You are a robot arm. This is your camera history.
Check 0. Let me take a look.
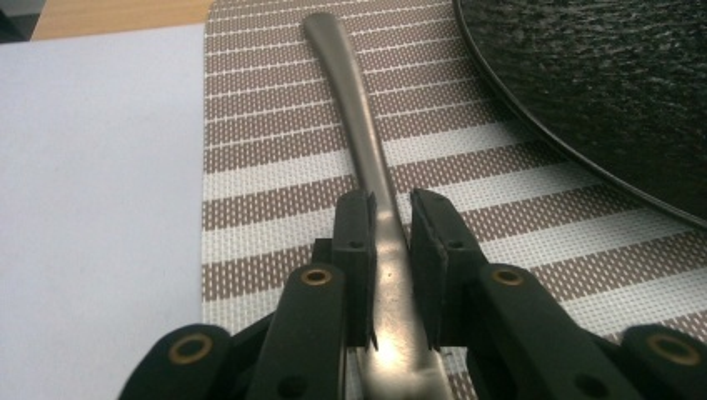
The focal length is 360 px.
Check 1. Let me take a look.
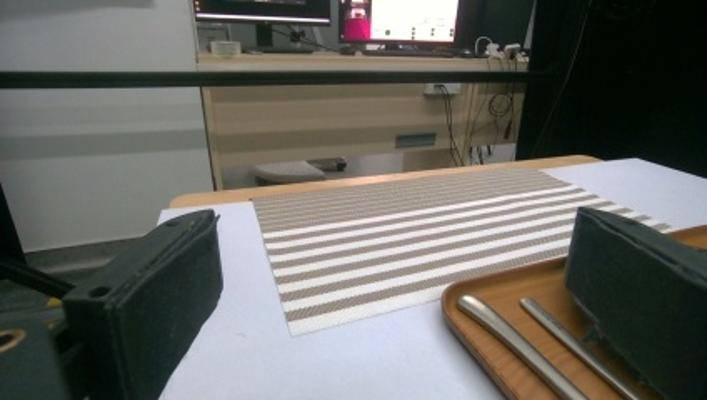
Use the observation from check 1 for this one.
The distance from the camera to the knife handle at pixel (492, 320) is 25.3 centimeters.
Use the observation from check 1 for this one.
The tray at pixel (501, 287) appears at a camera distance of 29.6 centimeters.
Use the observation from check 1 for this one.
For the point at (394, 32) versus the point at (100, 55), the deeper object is the point at (394, 32).
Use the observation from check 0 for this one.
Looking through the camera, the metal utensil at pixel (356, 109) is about 13.4 centimeters away.
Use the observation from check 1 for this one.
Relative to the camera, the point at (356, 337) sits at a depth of 24.7 centimeters.
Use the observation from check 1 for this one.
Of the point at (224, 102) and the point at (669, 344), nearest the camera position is the point at (669, 344).
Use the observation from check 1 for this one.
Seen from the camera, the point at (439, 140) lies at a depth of 173.2 centimeters.
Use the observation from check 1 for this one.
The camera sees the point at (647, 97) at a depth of 130.8 centimeters.
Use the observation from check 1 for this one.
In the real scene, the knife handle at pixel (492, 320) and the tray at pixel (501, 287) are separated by 5.0 centimeters, point to point.
